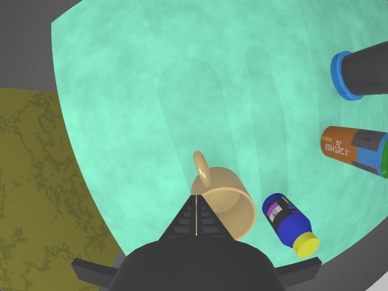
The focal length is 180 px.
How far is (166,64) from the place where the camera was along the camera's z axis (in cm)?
22.9

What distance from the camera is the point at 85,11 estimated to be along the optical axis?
8.43 inches

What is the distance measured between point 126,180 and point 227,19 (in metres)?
0.294

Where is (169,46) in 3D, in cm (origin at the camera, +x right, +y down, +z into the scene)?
(-3.5, -14.3, 22.5)

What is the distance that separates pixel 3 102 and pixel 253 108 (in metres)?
0.660

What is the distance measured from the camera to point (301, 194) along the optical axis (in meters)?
0.252

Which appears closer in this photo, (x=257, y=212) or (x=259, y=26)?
(x=259, y=26)

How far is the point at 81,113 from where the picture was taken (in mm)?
244

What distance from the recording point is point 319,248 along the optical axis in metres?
0.271

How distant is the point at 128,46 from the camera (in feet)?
0.741

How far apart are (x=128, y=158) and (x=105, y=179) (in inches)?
2.30

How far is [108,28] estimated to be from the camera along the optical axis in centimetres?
22.1

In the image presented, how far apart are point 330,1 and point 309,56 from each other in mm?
173

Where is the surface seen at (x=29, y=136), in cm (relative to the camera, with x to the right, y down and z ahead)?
(-52.8, -2.9, 39.1)

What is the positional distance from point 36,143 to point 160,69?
0.516m

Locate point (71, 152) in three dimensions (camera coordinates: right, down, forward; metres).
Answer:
(-0.492, 0.027, 0.589)

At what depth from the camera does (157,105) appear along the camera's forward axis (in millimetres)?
239

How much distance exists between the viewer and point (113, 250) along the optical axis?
0.610m

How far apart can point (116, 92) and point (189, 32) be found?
5.50 inches
